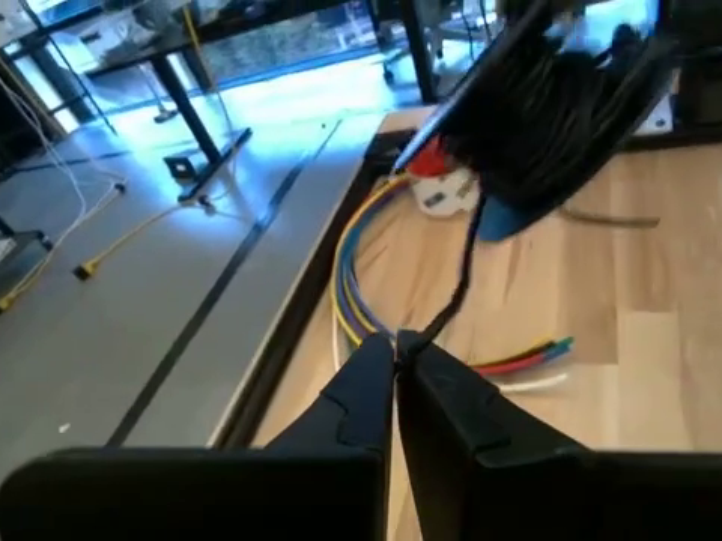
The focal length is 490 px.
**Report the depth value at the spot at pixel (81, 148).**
396.5cm

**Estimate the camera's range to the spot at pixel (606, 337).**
37.7cm

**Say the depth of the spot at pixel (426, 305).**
45.8cm

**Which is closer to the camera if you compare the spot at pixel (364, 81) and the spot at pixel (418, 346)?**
The spot at pixel (418, 346)

